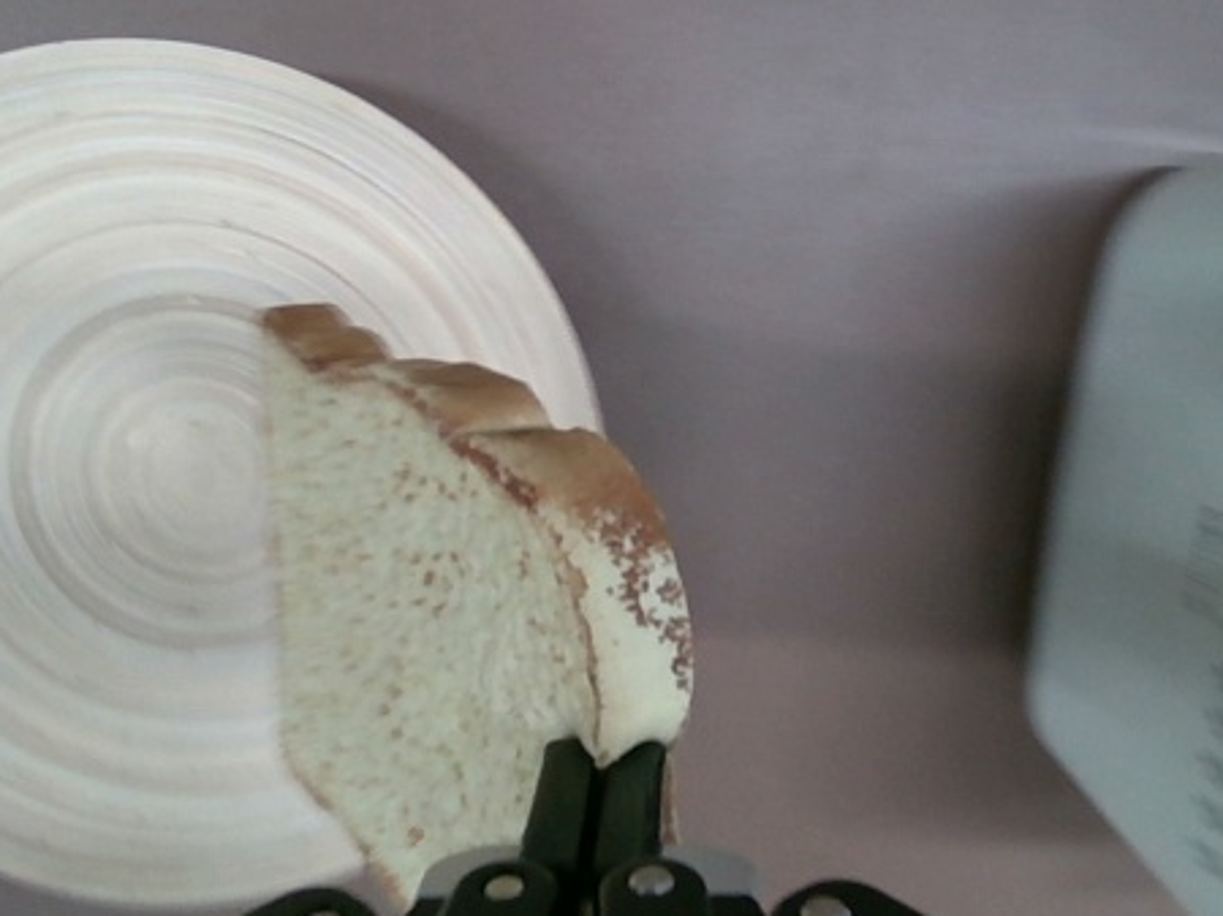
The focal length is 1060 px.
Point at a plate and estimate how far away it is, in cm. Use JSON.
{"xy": [47, 245], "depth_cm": 35.8}
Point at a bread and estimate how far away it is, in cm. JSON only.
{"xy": [482, 593], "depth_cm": 16.3}
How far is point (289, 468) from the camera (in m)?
0.202
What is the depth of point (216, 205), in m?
0.357
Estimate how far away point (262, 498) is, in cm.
38.9
